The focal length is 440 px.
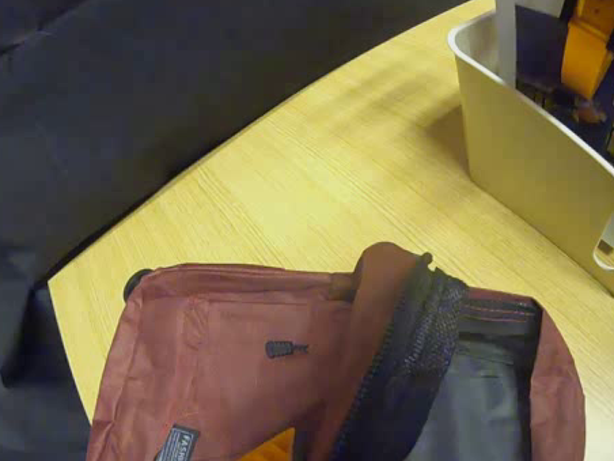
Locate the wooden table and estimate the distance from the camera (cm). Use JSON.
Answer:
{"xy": [321, 201], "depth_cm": 51.8}

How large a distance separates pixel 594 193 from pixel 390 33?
0.480 metres

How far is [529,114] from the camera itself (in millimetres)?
298

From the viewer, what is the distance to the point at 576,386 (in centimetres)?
27.1

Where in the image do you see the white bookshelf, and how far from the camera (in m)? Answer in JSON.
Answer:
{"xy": [545, 169], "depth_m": 0.331}

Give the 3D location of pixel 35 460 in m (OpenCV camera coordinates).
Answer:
(-0.373, 0.345, 0.428)

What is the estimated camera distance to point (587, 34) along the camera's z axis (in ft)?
0.638

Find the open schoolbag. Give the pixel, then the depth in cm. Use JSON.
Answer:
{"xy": [213, 407], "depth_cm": 32.4}

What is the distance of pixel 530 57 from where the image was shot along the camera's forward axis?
10.98 inches

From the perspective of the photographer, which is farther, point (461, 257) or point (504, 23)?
point (461, 257)

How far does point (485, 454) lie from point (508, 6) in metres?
0.392

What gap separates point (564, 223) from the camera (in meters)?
0.357

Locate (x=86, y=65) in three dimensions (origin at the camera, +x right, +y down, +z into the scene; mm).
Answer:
(-233, -204, 391)

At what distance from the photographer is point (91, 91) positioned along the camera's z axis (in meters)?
0.420

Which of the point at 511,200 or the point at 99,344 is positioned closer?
the point at 511,200

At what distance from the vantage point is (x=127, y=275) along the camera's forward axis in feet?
1.835

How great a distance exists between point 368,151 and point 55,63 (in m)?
0.390

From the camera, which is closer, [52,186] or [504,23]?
[504,23]

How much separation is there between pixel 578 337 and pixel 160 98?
53.9 centimetres

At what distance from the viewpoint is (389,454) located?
0.108m
